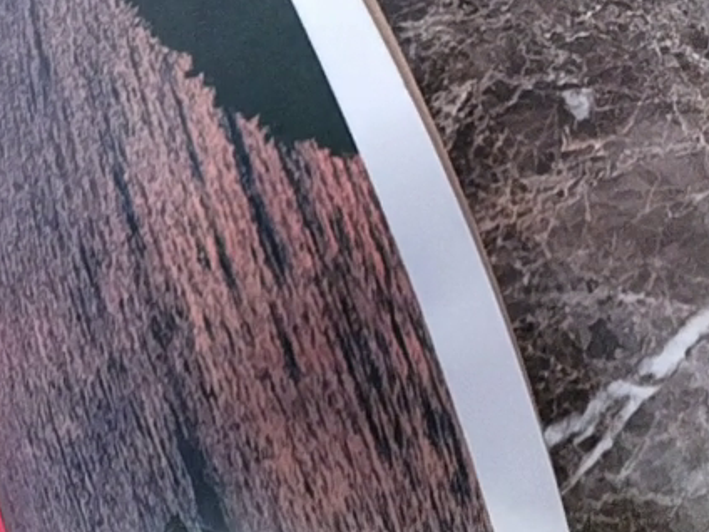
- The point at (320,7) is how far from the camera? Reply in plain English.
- By my estimate, the point at (320,7) is 13.7 cm from the camera.
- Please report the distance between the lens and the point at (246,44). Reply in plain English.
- The depth at the point at (246,44) is 14.0 cm.
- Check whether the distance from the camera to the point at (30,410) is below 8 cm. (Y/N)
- N.
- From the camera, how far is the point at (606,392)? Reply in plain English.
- The point at (606,392) lies at roughly 11.8 cm from the camera.
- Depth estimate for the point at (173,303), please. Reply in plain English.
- Looking through the camera, the point at (173,303) is about 13.4 cm away.
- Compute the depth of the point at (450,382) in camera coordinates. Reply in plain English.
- Seen from the camera, the point at (450,382) lies at a depth of 12.1 cm.
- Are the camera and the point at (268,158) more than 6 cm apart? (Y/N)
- Y.
